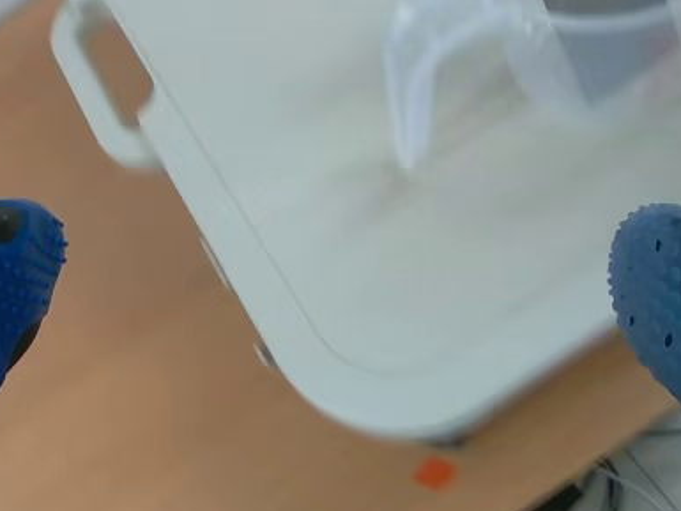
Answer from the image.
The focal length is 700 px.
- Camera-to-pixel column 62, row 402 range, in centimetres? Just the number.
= 56.3
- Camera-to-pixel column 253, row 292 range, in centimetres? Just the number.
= 30.1
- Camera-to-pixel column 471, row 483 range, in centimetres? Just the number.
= 47.9
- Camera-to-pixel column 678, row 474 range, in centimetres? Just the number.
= 99.2
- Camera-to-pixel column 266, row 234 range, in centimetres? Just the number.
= 31.0
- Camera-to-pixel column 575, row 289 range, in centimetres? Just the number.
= 27.8
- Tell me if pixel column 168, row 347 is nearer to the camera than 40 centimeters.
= No.
